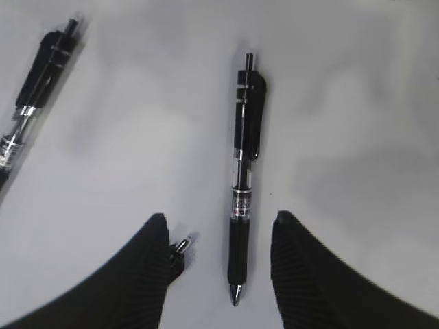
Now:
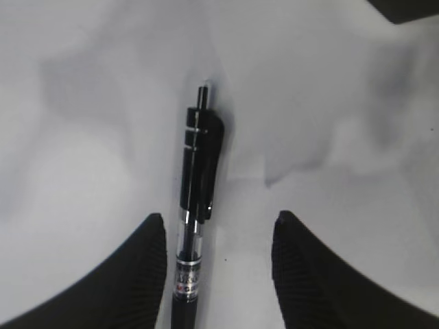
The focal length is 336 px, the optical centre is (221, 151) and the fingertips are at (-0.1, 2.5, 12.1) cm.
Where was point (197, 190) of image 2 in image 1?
[247, 135]
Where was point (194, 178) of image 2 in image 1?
[245, 124]
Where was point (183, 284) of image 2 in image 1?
[238, 208]
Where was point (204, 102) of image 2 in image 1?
[251, 65]
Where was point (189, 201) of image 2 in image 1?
[242, 142]
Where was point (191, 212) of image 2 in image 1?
[244, 151]
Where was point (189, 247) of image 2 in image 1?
[243, 179]
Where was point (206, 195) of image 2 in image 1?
[253, 140]
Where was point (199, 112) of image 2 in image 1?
[248, 72]
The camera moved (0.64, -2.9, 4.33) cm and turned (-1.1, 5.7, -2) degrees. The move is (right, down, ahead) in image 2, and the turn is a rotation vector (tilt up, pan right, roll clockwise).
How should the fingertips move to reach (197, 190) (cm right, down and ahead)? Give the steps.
Same point in image 1: (247, 135)
Lens distortion: small
Without the rotation = (247, 135) rotated by (1.1, -5.7, 2) degrees = (214, 129)
Disparity in y = 129 − 190 = -61 px
Pixels from centre = 129 − 151 = -22 px
Depth = (focal length × move down − pixels from centre × move ahead) ÷ disparity = (336 × (-2.9) − (-22) × 4.33) ÷ (-61) = (-974.4 − (-95.26)) ÷ (-61) = -879.14 ÷ (-61) = 14.4 cm
Right of the camera = (x − centre x) × depth ÷ focal length = (197 − 221) × 14.4 ÷ 336 = -1.0 cm
Down from the camera = (y − centre y) × depth ÷ focal length = (190 − 151) × 14.4 ÷ 336 = 1.7 cm
Offset = (right, down, depth) − fingertips = (-1.0, 1.7, 14.4) − (-0.1, 2.5, 12.1) = (-0.9, -0.8, 2.3) cm
Would closing now pinch that exact spot? no
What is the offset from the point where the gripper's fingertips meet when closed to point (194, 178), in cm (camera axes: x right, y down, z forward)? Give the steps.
Same point in image 1: (245, 124)
Lens distortion: small
Without the rotation = (245, 124) rotated by (1.1, -5.7, 2) degrees = (213, 118)
Disparity in y = 118 − 178 = -60 px
Pixels from centre = 118 − 151 = -33 px
Depth = (focal length × move down − pixels from centre × move ahead) ÷ disparity = (336 × (-2.9) − (-33) × 4.33) ÷ (-60) = (-974.4 − (-142.89)) ÷ (-60) = -831.51 ÷ (-60) = 13.9 cm
Right of the camera = (x − centre x) × depth ÷ focal length = (194 − 221) × 13.9 ÷ 336 = -1.1 cm
Down from the camera = (y − centre y) × depth ÷ focal length = (178 − 151) × 13.9 ÷ 336 = 1.1 cm
Offset = (right, down, depth) − fingertips = (-1.1, 1.1, 13.9) − (-0.1, 2.5, 12.1) = (-1.0, -1.4, 1.8) cm
Would closing now pinch that exact spot? no
